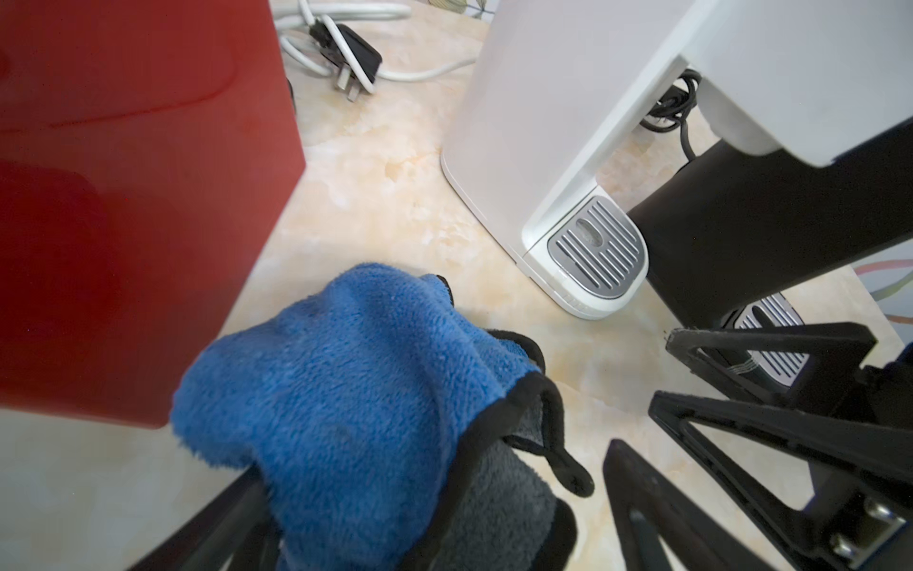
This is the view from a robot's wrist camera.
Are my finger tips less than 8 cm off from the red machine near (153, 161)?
No
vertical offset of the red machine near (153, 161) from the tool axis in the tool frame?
7.2 cm up
